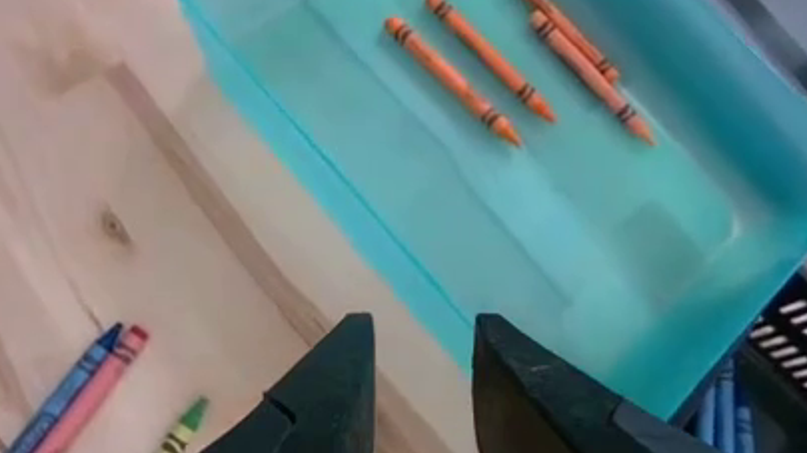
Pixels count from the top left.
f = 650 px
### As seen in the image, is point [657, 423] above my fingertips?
No.

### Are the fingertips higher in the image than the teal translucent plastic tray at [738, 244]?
No.

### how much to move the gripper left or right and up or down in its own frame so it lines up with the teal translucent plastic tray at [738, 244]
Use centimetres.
Move the gripper 17.2 centimetres right and 6.0 centimetres down.

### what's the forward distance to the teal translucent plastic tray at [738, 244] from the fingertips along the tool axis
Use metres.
Approx. 0.208 metres.

